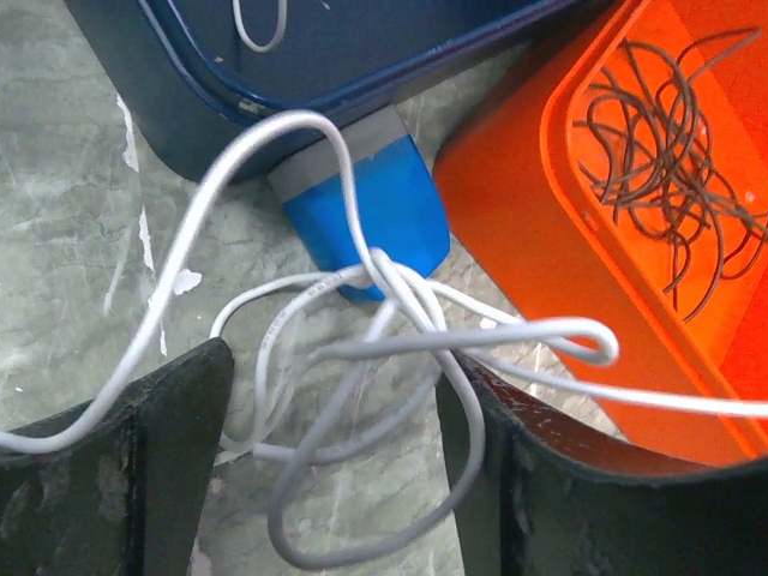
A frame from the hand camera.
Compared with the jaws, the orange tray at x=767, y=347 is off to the right.
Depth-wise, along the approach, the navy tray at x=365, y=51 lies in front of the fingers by 94 mm.
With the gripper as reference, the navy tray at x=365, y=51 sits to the right.
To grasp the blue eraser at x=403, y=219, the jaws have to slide right.
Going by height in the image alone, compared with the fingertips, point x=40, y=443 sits lower.
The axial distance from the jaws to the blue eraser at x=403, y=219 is 36 mm.
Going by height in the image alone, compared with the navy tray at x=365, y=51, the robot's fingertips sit lower.
